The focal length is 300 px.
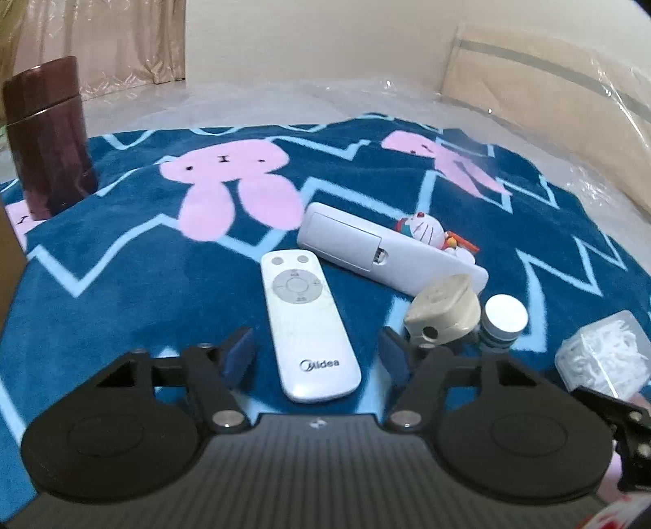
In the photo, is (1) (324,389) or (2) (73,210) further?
(2) (73,210)

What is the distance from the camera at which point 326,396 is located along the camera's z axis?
0.138 metres

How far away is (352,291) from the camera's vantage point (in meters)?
0.208

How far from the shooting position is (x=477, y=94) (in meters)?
1.133

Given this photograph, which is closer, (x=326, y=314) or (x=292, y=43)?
(x=326, y=314)

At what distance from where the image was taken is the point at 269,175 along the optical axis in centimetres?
31.3

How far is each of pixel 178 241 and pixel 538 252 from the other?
0.343 m

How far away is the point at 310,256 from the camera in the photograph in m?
0.218

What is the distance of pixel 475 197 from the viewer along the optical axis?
1.053 ft

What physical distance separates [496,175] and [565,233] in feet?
0.508

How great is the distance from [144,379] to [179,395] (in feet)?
0.222

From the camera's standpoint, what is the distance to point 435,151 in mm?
428

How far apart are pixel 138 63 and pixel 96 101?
1.464ft

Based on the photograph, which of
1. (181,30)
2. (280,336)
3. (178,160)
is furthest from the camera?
(181,30)

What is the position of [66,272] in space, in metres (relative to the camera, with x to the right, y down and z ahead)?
(-0.213, 0.013, 0.193)

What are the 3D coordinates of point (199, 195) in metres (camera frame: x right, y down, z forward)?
(-0.116, -0.062, 0.282)

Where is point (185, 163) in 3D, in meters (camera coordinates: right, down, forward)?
(-0.158, -0.113, 0.331)

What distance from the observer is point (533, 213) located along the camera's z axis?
1.057ft

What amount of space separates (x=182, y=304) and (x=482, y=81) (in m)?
1.507

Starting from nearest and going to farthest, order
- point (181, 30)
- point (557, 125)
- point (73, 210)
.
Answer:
point (73, 210)
point (557, 125)
point (181, 30)

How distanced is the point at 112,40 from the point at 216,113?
4.768ft

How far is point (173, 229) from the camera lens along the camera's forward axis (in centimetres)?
24.2

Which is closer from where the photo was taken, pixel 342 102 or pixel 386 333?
pixel 386 333
